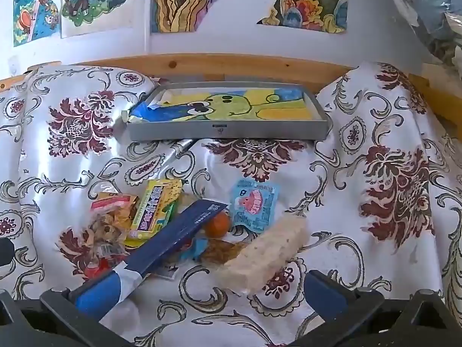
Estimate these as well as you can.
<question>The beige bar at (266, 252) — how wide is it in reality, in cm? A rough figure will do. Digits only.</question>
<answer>4</answer>
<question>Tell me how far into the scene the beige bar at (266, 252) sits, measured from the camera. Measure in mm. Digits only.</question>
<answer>265</answer>
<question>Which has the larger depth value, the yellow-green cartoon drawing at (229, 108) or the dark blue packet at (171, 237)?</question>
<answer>yellow-green cartoon drawing</answer>
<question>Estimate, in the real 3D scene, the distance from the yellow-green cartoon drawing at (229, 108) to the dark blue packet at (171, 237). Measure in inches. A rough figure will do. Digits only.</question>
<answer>15</answer>
